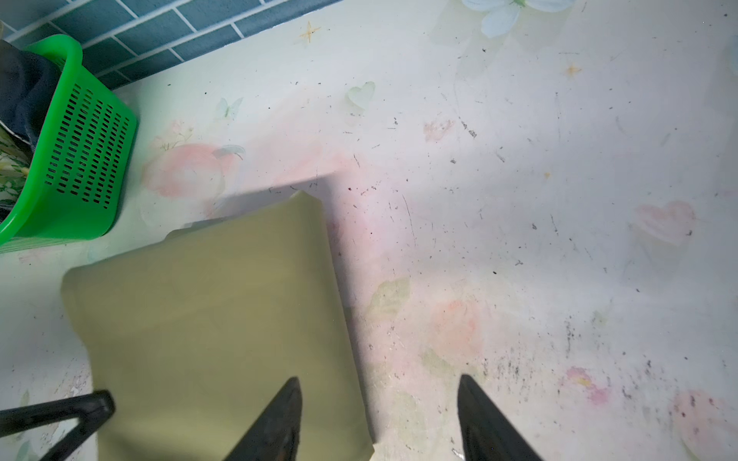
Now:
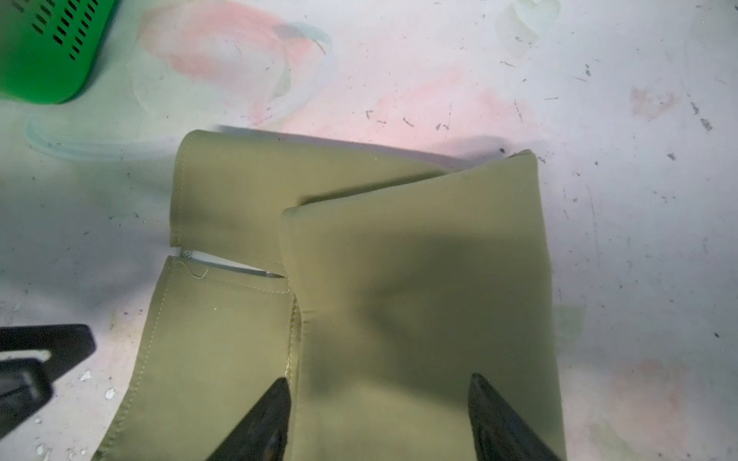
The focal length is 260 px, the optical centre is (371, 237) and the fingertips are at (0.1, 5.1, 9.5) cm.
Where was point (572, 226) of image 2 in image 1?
[396, 225]
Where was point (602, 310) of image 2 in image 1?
[421, 275]
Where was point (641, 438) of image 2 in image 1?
[454, 355]
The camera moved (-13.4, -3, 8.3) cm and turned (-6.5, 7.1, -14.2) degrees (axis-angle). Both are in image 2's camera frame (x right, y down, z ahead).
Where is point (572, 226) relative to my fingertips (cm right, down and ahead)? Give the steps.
Same point in image 1: (396, 225)
Lens distortion: small
With the camera's turn undone = (396, 225) rotated by (6.5, -7.1, 14.2) degrees = (370, 198)
Shift in x = 370 - 572 = -202 px
Pixels from centre = 370 - 371 = -1 px
Depth = (focal length * move right - pixels from centre * move ahead) / shift = (260 * (-13.4) - (-1) * 8.3) / (-202) = (-3484 - (-8.3)) / (-202) = -3475.7 / (-202) = 17.2 cm
Right of the camera = (x - centre x) * depth / focal length = (572 - 371) * 17.2 / 260 = 13.3 cm
Down from the camera = (y - centre y) * depth / focal length = (226 - 237) * 17.2 / 260 = -0.7 cm
From the fingertips = (right, down, depth) - fingertips = (13.3, -0.7, 17.2) - (0.1, 5.1, 9.5) = (13.2, -5.8, 7.7) cm
Between the fingers? no
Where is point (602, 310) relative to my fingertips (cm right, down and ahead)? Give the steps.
Same point in image 1: (421, 275)
Lens distortion: small
With the camera's turn undone = (421, 275) rotated by (6.5, -7.1, 14.2) degrees = (381, 252)
Shift in x = 381 - 602 = -221 px
Pixels from centre = 381 - 371 = 10 px
Depth = (focal length * move right - pixels from centre * move ahead) / shift = (260 * (-13.4) - 10 * 8.3) / (-221) = (-3484 - 83) / (-221) = -3567 / (-221) = 16.1 cm
Right of the camera ~ 14.4 cm
Down from the camera ~ 4.2 cm
From the fingertips = (right, down, depth) - fingertips = (14.4, 4.2, 16.1) - (0.1, 5.1, 9.5) = (14.3, -0.9, 6.6) cm
Between the fingers? no
